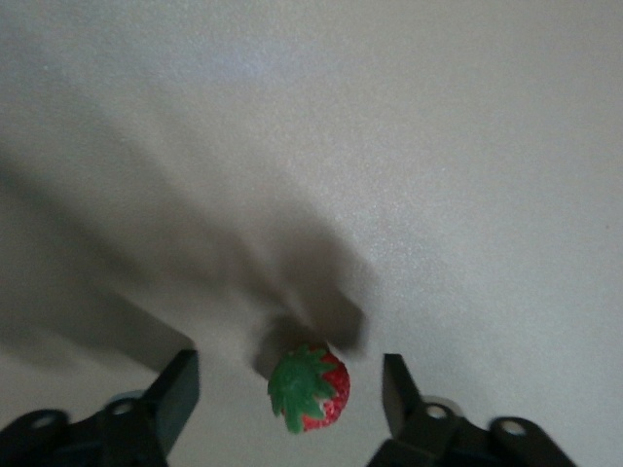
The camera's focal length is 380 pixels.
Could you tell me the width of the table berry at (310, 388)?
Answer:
Approx. 2.9 centimetres
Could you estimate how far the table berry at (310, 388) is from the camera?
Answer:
Approx. 13.2 centimetres
